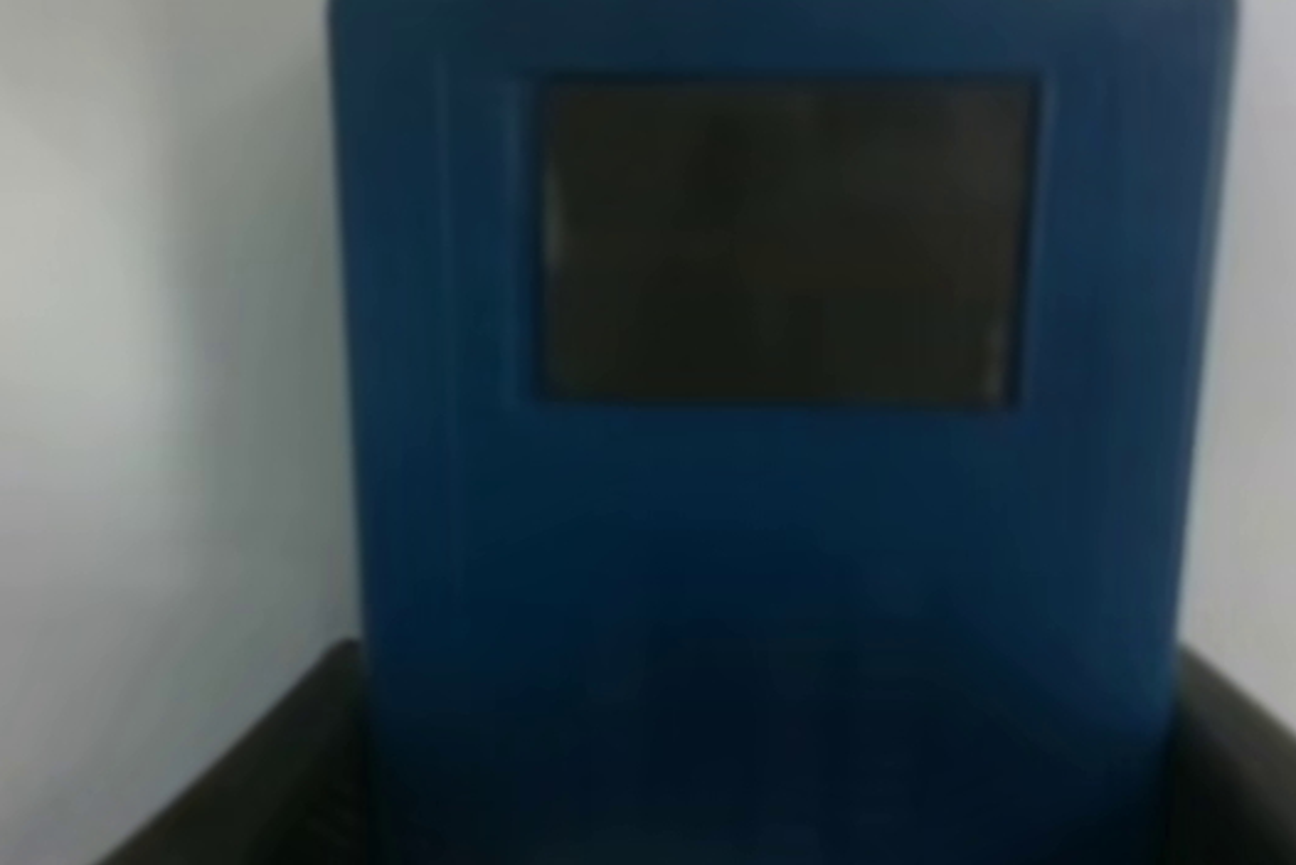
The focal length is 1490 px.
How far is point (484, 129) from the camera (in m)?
0.102
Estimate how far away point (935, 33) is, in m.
0.099
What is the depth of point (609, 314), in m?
0.104
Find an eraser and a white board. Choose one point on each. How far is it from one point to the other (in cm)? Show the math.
Eraser: at (777, 434), depth ≈ 10.5 cm
White board: at (65, 309), depth ≈ 15.7 cm
Offset across the image ≈ 7.1 cm
Depth offset = 15.7 - 10.5 = 5.2 cm
Straight-line distance = √(offset across the image² + depth offset²) = √(7.1² + 5.2²) = 8.8 cm
